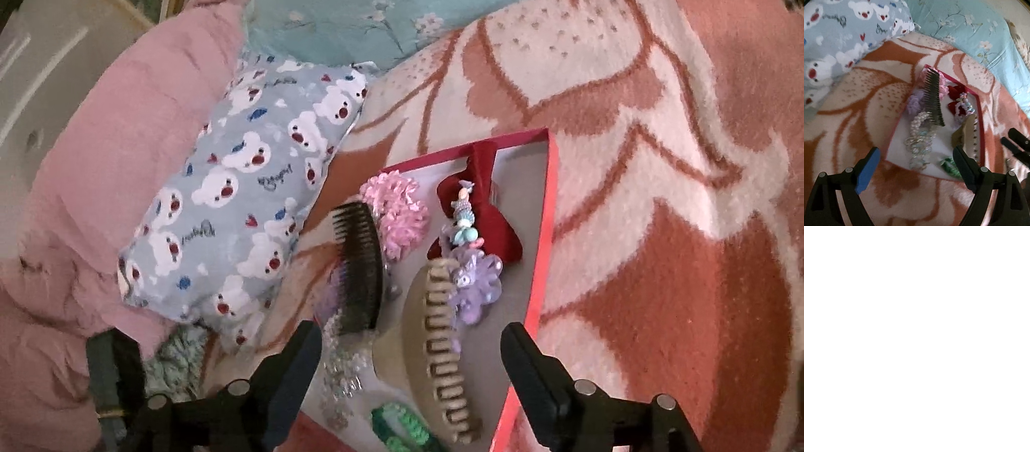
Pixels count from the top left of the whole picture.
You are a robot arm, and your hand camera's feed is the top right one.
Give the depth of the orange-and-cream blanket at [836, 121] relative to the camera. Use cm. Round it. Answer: 18 cm.
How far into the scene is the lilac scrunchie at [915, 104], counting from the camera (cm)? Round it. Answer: Roughly 23 cm from the viewpoint.
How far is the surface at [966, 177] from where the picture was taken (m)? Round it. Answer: 0.07 m, roughly.
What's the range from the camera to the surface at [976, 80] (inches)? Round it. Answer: Somewhere near 18 in.
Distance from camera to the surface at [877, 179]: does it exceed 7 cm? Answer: yes
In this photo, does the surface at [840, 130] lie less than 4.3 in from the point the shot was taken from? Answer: no
